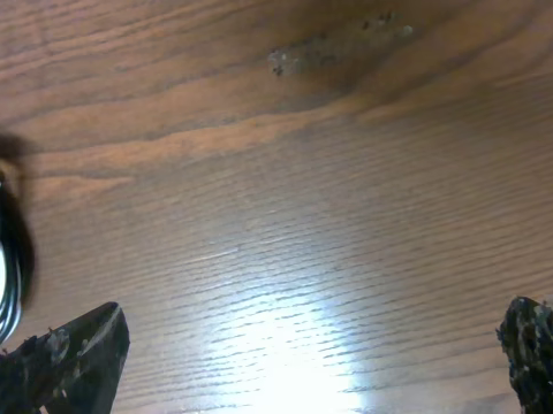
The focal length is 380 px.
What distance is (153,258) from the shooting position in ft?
0.776

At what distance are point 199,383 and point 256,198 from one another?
0.408ft

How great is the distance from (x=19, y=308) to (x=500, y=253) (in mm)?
292

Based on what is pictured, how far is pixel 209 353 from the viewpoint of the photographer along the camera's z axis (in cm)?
23.8

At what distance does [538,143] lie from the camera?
0.197 metres

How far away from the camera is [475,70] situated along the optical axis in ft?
0.649

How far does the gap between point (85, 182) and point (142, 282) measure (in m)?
0.070

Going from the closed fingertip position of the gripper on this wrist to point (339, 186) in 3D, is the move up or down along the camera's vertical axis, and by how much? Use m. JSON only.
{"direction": "up", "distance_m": 0.046}

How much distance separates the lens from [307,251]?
22.2 centimetres

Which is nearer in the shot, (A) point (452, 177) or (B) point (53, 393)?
(B) point (53, 393)

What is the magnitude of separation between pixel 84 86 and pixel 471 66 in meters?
0.225

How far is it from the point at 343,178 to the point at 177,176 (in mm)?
99

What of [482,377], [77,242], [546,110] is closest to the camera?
[546,110]

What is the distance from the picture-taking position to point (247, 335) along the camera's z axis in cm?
23.3

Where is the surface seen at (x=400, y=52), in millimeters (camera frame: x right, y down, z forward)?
(69, -87, 203)

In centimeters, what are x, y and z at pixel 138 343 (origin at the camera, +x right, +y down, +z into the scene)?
(-8.7, 8.7, 24.4)

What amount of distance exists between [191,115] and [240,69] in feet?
0.128

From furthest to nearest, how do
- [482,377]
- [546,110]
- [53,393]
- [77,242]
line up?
[77,242]
[482,377]
[546,110]
[53,393]

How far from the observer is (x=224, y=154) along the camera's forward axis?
22.3 centimetres

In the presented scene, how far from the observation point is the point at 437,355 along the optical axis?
0.715ft

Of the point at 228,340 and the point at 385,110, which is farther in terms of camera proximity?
the point at 228,340

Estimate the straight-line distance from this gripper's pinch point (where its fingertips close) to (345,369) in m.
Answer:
0.152

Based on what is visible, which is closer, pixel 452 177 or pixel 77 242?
pixel 452 177

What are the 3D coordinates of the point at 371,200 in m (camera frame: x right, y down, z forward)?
(0.055, -0.004, 0.214)

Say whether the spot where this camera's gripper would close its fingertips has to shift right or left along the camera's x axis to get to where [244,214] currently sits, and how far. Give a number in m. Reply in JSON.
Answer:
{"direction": "left", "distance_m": 0.026}

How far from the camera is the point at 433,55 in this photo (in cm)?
20.0

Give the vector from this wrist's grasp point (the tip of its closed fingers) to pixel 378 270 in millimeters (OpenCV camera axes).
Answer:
(53, 4, 123)
